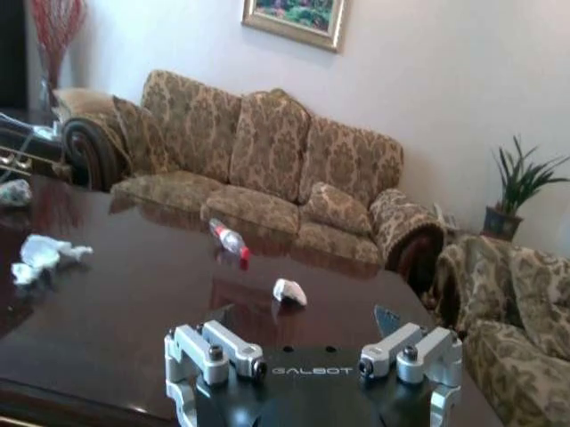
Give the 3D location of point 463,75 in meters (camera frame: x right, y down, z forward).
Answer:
(1.434, -0.871, 2.349)

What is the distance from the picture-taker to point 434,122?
2419mm

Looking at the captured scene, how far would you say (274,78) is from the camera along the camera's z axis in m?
2.414

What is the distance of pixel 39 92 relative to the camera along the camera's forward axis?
249.8 centimetres

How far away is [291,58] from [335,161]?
2.533 feet

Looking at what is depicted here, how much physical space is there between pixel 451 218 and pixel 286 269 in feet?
5.971

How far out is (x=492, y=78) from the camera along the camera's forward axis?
7.691ft

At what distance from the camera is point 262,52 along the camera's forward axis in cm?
238.4

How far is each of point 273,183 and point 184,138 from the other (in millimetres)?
717

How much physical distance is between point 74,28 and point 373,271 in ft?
8.818

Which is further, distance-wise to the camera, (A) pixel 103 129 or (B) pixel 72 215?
(A) pixel 103 129

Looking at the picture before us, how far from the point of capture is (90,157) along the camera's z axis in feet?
5.458

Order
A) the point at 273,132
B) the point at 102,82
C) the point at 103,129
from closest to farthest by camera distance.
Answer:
the point at 103,129 → the point at 273,132 → the point at 102,82

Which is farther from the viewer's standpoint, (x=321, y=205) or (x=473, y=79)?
(x=473, y=79)

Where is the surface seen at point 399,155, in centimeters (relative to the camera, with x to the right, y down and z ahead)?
(84.0, -35.2, 217.9)

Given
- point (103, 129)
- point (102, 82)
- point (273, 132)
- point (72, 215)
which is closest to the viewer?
point (72, 215)

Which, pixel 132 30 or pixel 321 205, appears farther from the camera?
pixel 132 30

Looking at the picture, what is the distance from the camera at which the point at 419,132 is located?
7.992 ft

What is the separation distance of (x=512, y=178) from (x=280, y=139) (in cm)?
183.4

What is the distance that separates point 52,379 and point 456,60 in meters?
2.809

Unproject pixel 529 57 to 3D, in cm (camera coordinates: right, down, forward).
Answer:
(193.3, -96.0, 230.6)

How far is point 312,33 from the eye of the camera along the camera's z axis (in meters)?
2.348

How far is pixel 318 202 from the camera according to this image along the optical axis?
1.859 metres
